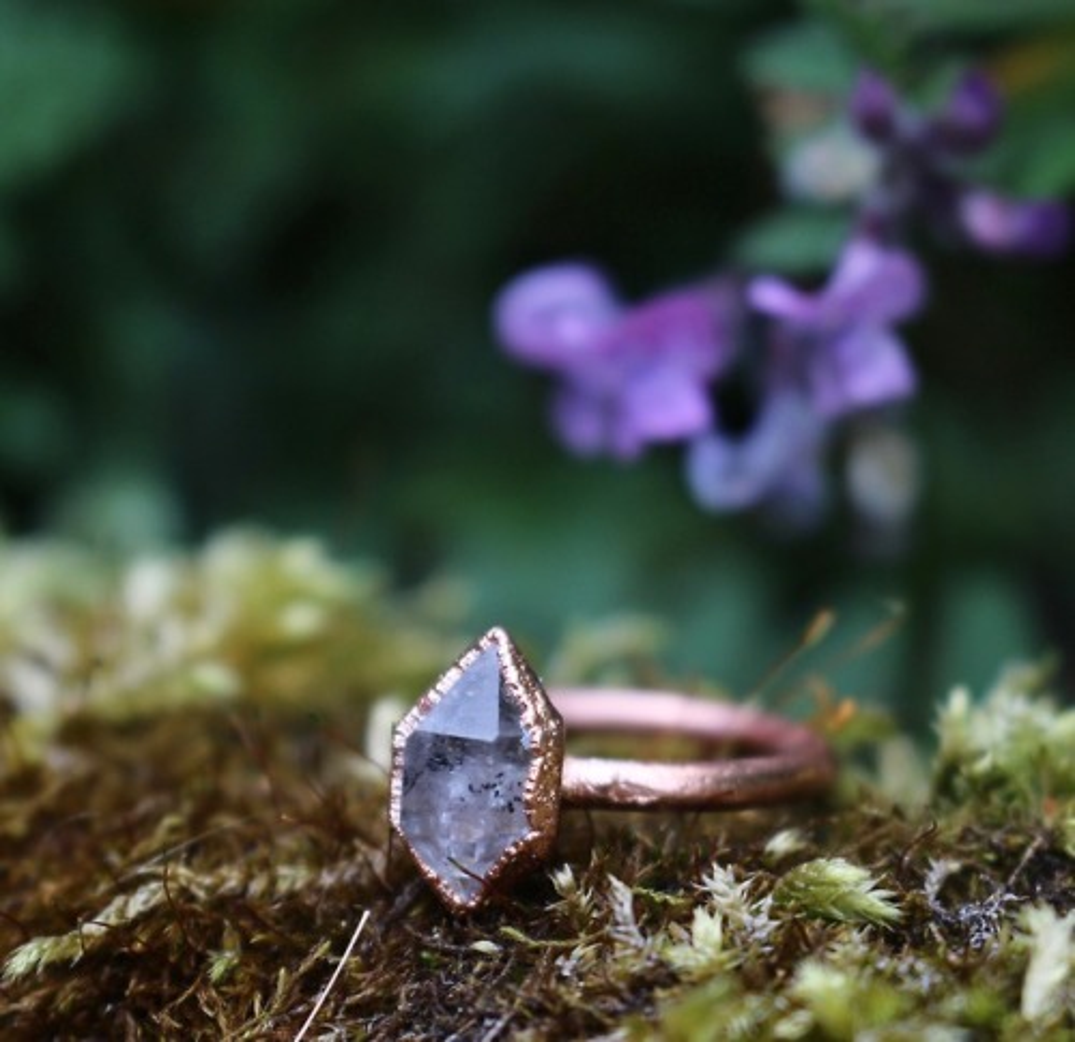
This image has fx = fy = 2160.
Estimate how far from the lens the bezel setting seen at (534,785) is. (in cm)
I'd say 10 centimeters.
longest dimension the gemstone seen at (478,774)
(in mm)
Probably 13 millimeters.
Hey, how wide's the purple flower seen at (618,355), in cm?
1 centimeter, roughly.
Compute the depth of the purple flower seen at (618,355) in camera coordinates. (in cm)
It's roughly 14 centimeters from the lens.
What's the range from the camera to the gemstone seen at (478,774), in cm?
The camera is 10 centimeters from the gemstone seen at (478,774).
